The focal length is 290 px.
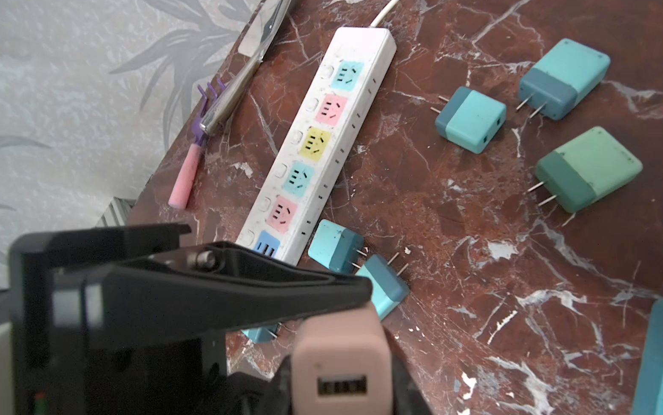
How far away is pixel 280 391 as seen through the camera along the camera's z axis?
0.252 ft

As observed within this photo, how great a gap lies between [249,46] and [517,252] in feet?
1.549

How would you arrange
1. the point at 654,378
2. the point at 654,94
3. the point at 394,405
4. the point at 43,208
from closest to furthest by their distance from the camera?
the point at 394,405 < the point at 654,378 < the point at 654,94 < the point at 43,208

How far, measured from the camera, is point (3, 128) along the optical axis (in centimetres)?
47.1

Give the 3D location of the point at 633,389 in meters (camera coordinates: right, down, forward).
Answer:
(0.192, 0.108, 0.178)

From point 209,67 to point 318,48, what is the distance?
31.4 centimetres

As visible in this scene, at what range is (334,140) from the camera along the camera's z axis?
317 millimetres

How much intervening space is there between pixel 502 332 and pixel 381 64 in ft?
0.901

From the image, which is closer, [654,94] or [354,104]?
[654,94]

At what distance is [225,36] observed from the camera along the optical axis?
0.603 m

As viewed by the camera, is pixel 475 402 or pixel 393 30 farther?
pixel 393 30

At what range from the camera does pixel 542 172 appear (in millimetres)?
217

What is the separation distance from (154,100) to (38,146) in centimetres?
19.8

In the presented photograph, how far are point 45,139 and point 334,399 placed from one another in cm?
67.8

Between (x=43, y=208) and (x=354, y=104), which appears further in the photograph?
(x=43, y=208)

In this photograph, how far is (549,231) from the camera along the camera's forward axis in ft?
0.728

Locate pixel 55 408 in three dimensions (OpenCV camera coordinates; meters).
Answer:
(-0.074, 0.051, 0.080)

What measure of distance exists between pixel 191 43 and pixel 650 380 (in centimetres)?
73.6

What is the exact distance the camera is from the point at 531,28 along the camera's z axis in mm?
269

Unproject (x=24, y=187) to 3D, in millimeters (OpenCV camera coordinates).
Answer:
(-544, -34, 523)

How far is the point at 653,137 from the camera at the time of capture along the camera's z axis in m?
0.204

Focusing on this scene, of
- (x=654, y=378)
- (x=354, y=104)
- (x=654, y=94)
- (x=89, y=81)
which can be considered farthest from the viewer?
(x=89, y=81)

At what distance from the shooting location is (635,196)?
0.659 feet
